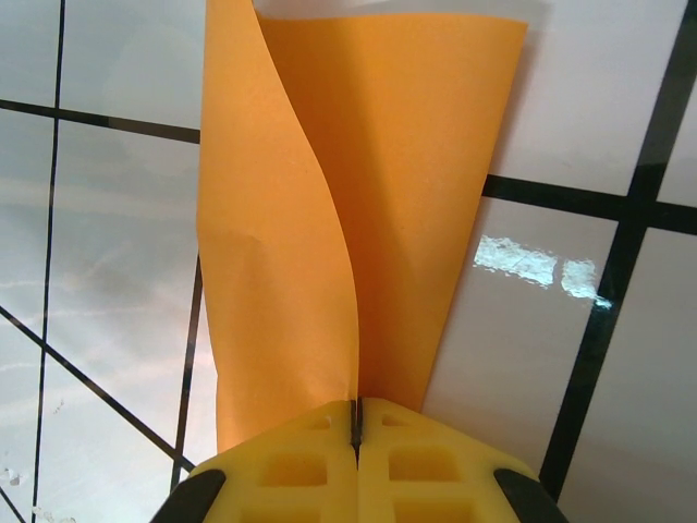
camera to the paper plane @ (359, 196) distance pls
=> Roughly 91 mm.
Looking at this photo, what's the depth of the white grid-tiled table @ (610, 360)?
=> 70 mm, roughly.
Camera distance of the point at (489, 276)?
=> I'd estimate 80 mm.
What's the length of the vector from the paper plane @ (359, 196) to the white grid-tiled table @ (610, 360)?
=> The distance is about 54 mm.
